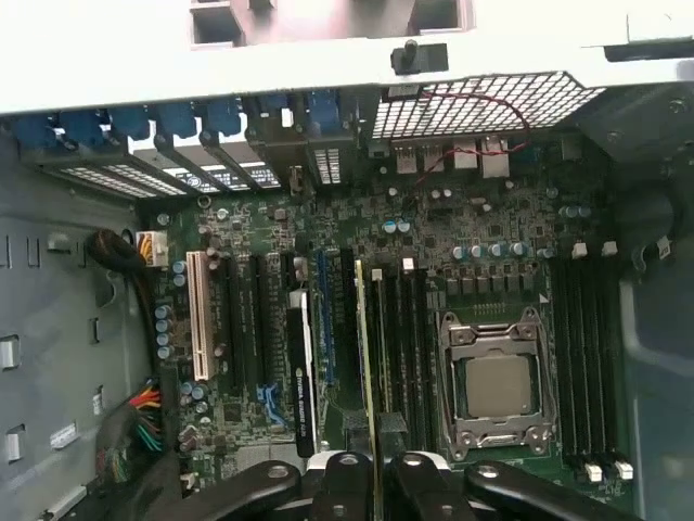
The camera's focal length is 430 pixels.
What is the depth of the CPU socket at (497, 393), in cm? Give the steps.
True span ≈ 8.4 cm
Endpoints: (492, 324), (501, 445)
Apparent span = √((501 - 492)² + (445 - 324)²) = 121 px
Distance = focal length × true span / apparent span = 430 × 8.4 / 121 = 29.9 cm
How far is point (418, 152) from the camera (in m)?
0.286
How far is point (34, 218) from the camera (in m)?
0.197
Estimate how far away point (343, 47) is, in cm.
14.8
